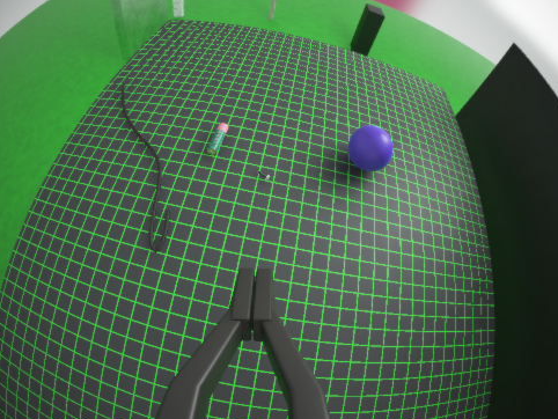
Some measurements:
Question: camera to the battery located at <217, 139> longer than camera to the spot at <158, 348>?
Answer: yep

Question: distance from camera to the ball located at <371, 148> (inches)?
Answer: 13.1 in

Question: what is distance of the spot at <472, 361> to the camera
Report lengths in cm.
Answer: 27.7 cm

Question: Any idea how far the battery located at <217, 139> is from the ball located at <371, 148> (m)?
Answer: 0.206 m

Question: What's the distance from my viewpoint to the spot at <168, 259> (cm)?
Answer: 28.2 cm

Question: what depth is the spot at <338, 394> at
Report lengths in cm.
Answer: 24.5 cm

